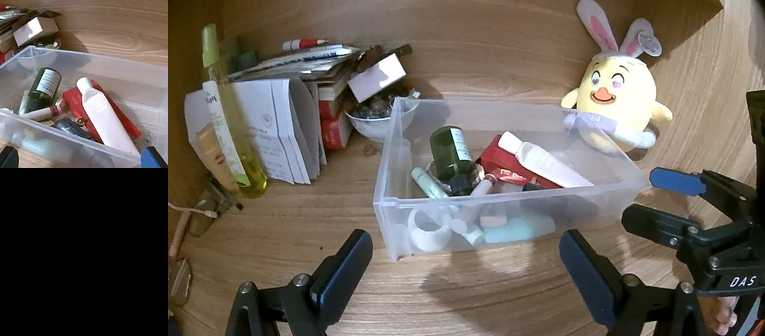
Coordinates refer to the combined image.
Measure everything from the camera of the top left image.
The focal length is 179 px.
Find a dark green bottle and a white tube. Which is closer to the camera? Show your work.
Dark green bottle: at (45, 86), depth ~ 26.2 cm
White tube: at (104, 117), depth ~ 21.5 cm
Comparison: 21.5 < 26.2
Closer: white tube
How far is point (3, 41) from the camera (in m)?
0.338
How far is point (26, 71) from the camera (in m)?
0.317
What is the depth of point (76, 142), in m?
0.150
